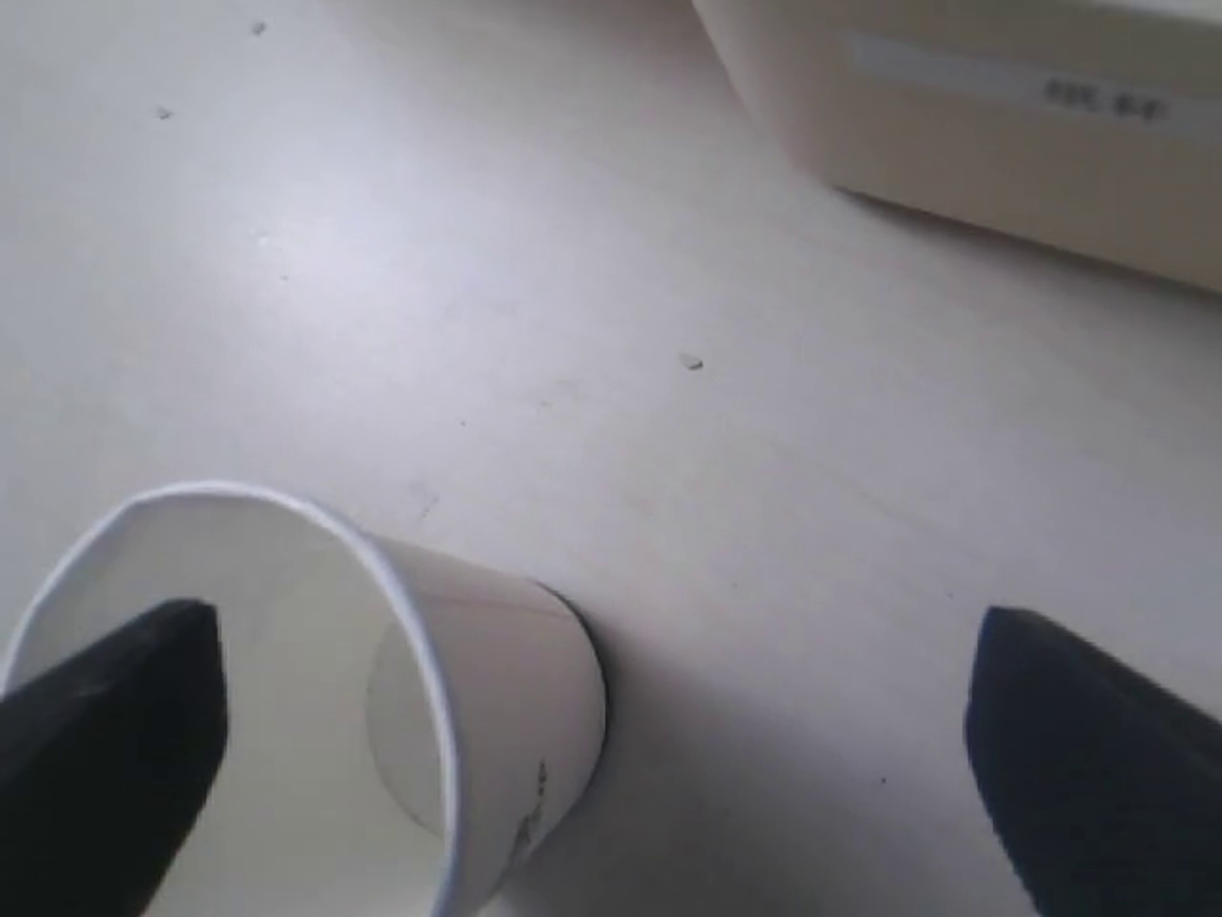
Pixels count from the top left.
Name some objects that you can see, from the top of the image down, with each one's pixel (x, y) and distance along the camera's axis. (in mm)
- cardboard box: [1093, 128], 121 mm
- white paper cup: [409, 725], 202 mm

